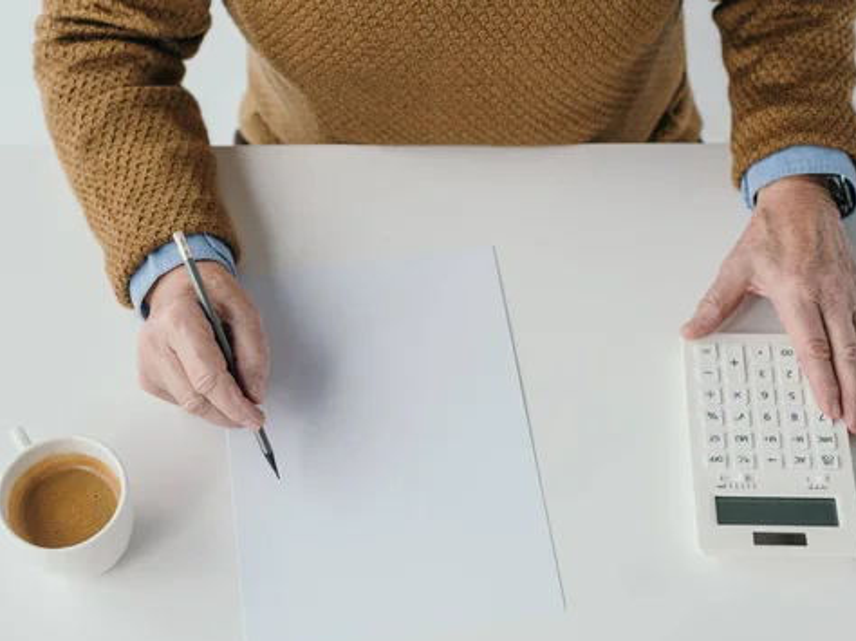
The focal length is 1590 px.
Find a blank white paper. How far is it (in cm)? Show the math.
Position in the image: (390, 457)
Edges: (383, 638), (398, 259)
Span in pixels = √((398 − 383)² + (638 − 259)²) = 379 px
Real span ≈ 27.7 cm
Depth = focal length × real span ÷ span in pixels = 1590 × 27.7 ÷ 379 = 116.2 cm
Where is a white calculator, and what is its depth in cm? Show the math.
Position in the image: (766, 454)
Edges: (716, 334), (809, 555)
Span in pixels = √((809 − 716)² + (555 − 334)²) = 240 px
Real span ≈ 17.5 cm
Depth = focal length × real span ÷ span in pixels = 1590 × 17.5 ÷ 240 = 115.9 cm
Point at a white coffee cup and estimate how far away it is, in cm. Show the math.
Position in the image: (89, 548)
Edges: (17, 427), (107, 569)
Span in pixels = √((107 − 17)² + (569 − 427)²) = 168 px
Real span ≈ 11.6 cm
Depth = focal length × real span ÷ span in pixels = 1590 × 11.6 ÷ 168 = 109.8 cm
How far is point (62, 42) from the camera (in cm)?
123.8
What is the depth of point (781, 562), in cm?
113.1
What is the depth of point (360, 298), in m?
1.23
